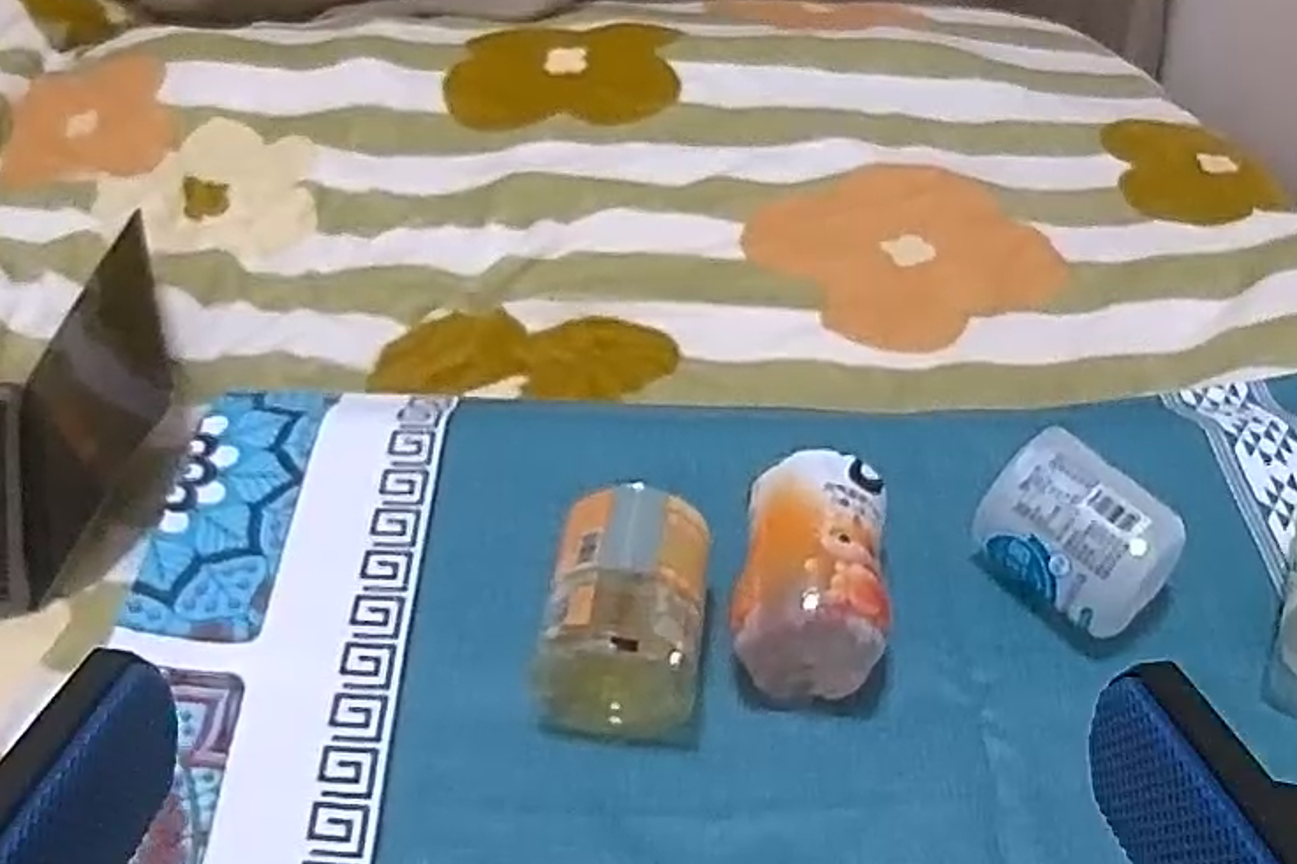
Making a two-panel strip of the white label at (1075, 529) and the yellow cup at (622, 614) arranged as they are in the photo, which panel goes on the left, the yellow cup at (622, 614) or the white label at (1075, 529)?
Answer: The yellow cup.
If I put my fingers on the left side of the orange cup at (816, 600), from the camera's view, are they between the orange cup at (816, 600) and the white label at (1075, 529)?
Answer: No.
